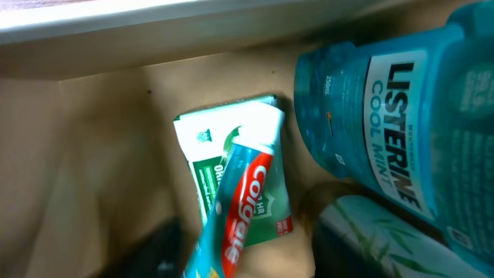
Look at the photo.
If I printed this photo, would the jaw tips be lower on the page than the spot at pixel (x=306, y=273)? No.
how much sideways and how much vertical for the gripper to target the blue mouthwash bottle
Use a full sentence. To point right at the blue mouthwash bottle, I need to shift 4.3 centimetres to the right and 4.3 centimetres up.
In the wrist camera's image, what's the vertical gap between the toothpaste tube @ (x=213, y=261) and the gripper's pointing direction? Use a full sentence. In end-effector coordinates, the vertical delta from the gripper's pointing axis to the toothpaste tube @ (x=213, y=261) is 2.9 centimetres down.
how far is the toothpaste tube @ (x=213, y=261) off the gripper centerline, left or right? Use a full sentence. The lateral move that lines the hand up with the toothpaste tube @ (x=213, y=261) is 1.5 centimetres to the left.
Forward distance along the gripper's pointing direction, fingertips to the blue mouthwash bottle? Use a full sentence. Depth-wise, along the approach, the blue mouthwash bottle lies in front of the fingers by 2.2 centimetres.
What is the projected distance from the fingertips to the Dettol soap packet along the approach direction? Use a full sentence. Along the gripper's pointing direction, the Dettol soap packet lies ahead of the fingertips by 5.4 centimetres.
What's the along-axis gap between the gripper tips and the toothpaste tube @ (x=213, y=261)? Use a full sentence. The forward distance from the fingertips along the tool axis to the toothpaste tube @ (x=213, y=261) is 0.8 centimetres.
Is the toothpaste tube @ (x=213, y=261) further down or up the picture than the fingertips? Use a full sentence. In the picture, the toothpaste tube @ (x=213, y=261) appears further down.
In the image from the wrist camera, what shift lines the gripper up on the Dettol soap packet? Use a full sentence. You point straight at the Dettol soap packet after moving 2.0 centimetres to the left and 1.9 centimetres up.
